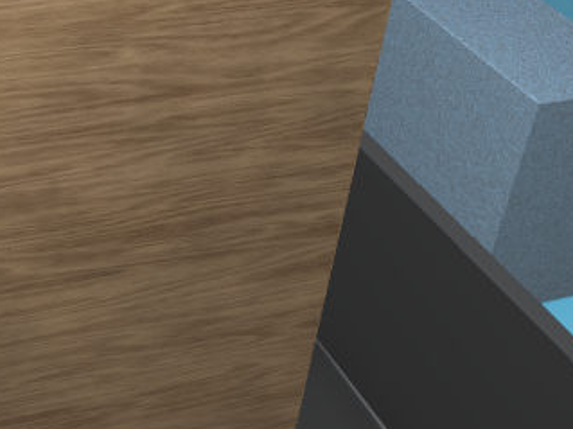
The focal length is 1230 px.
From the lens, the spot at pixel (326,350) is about 127 centimeters away.
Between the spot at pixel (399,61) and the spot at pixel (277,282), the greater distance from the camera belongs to the spot at pixel (399,61).
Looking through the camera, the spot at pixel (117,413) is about 96 centimeters away.
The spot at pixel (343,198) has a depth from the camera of 94 centimeters.
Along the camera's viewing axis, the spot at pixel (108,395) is 94 centimeters out.
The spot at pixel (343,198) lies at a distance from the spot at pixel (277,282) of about 8 centimeters.
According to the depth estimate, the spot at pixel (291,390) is 104 centimeters from the camera.
